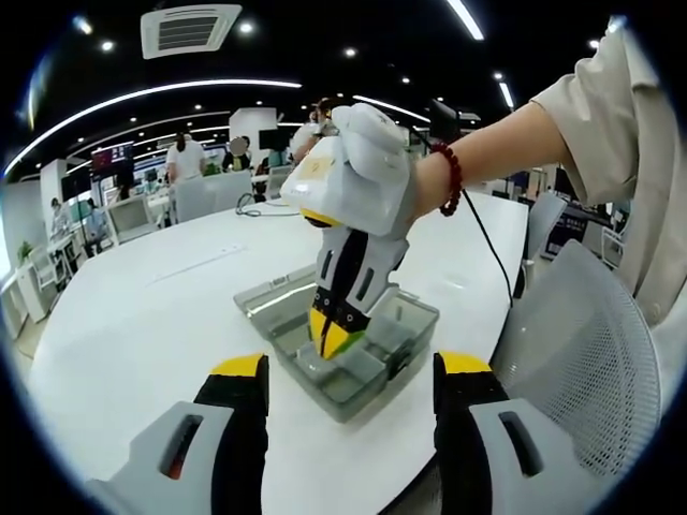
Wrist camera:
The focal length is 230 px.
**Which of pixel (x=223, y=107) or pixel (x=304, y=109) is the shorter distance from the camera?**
pixel (x=223, y=107)

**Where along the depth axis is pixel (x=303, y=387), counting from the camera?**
20 centimeters

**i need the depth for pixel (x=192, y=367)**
20 centimeters

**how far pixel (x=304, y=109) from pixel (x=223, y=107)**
212 centimeters

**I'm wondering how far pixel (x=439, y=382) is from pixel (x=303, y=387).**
16 centimeters

